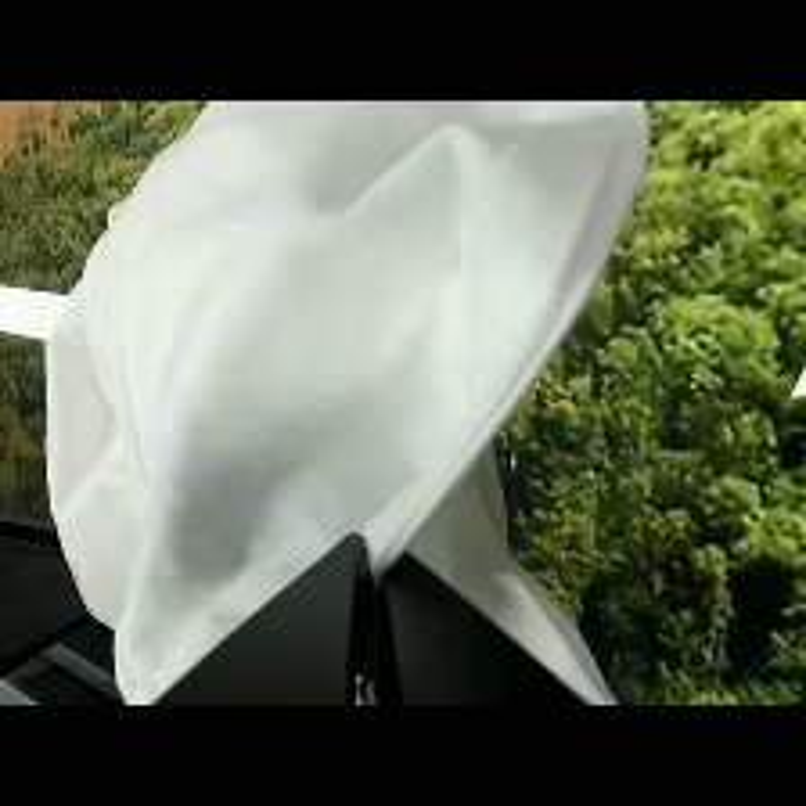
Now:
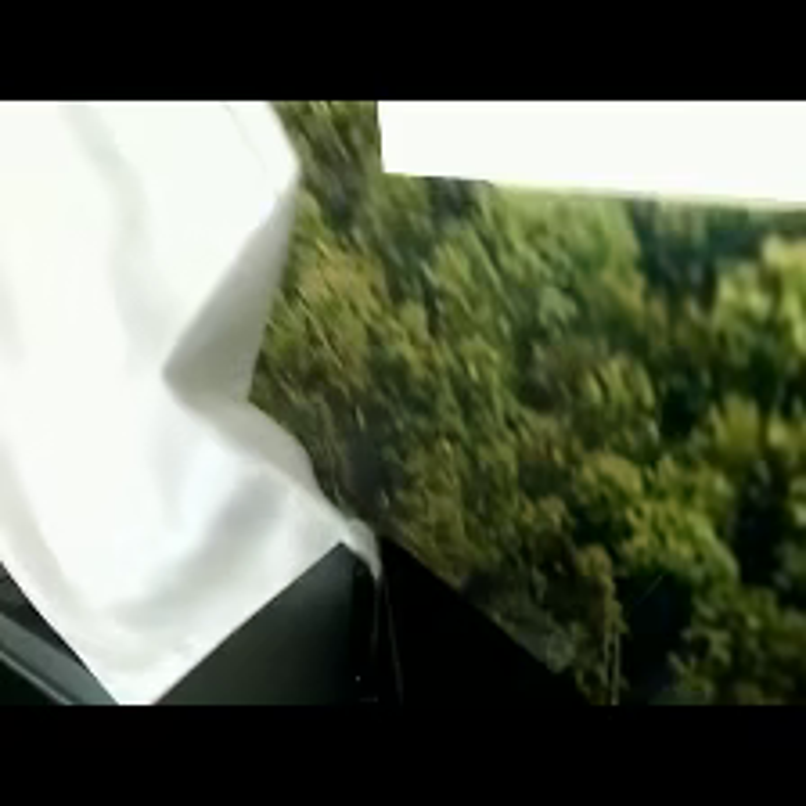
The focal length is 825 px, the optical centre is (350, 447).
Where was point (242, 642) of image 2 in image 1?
on the gripper
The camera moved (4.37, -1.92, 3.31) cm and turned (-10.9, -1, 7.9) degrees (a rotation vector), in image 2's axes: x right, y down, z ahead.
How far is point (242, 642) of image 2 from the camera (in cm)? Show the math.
Same point in image 1: it moves with the camera, so can't triangulate
Depth by eye ~ 14.4 cm
